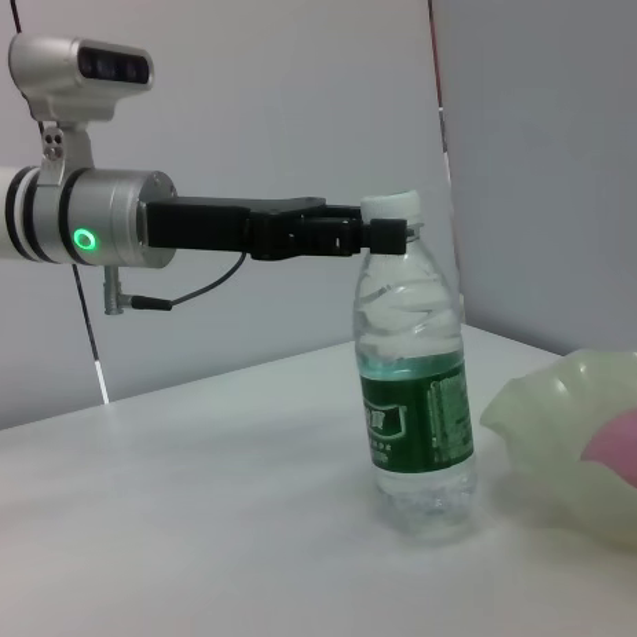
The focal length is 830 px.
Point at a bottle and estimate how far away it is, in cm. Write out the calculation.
Pixel: (407, 329)
Opposite edges: (392, 196), (430, 534)
Size in pixels = √((430 − 392)² + (534 − 196)²) = 340 px
True size ≈ 18.8 cm
Depth = focal length × true size ÷ size in pixels = 830 × 18.8 ÷ 340 = 45.9 cm
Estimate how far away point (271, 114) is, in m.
0.833
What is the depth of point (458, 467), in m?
0.452
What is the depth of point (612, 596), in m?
0.401
